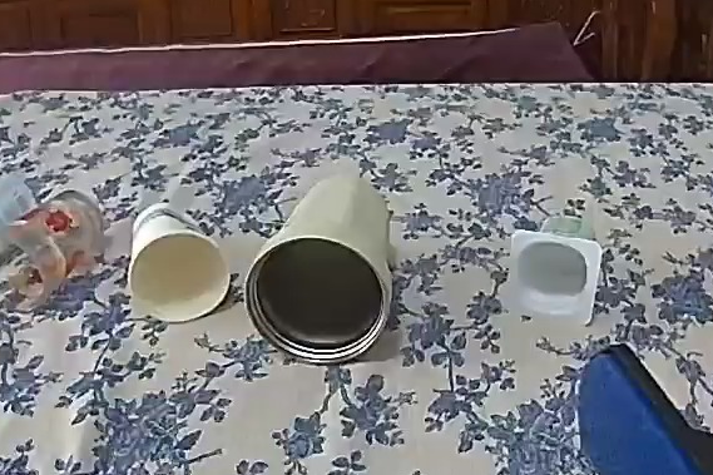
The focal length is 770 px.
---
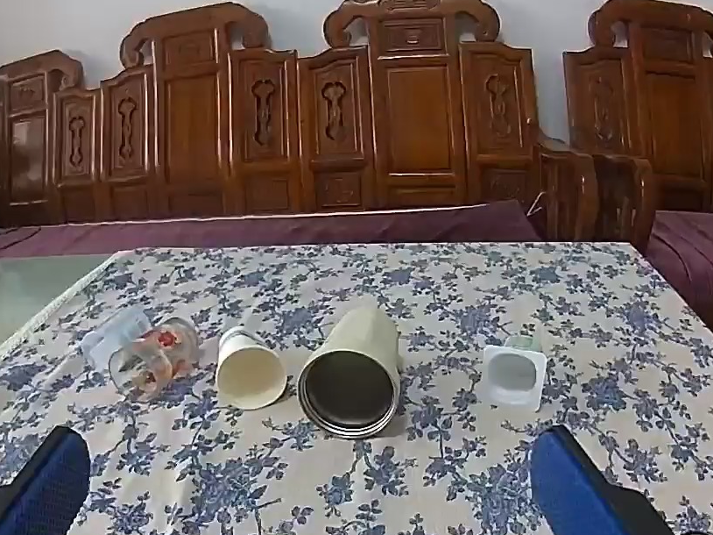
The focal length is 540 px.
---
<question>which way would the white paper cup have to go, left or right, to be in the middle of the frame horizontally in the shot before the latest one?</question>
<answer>Right</answer>
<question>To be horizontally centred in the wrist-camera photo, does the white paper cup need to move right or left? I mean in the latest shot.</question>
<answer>Right</answer>
